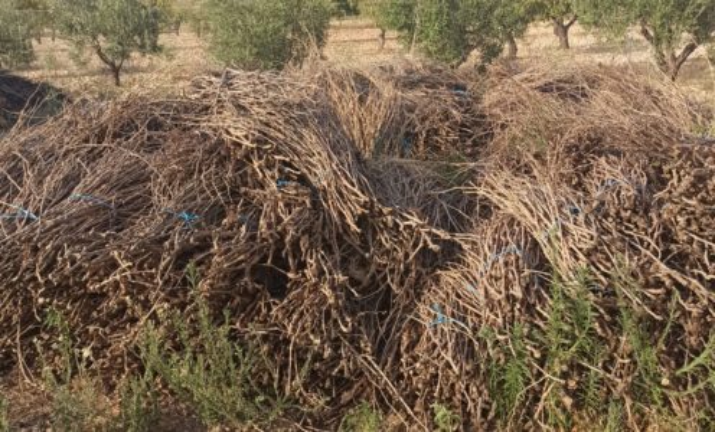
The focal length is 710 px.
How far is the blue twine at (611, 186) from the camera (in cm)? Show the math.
Edge pixels: (597, 191), (623, 181)
True span ~ 15.5 cm
Span in the image = sqrt((623 - 597)**2 + (191 - 181)**2) = 28 px
Depth = focal length * true span / span in the image = 710 * 15.5 / 28 = 393.0 cm
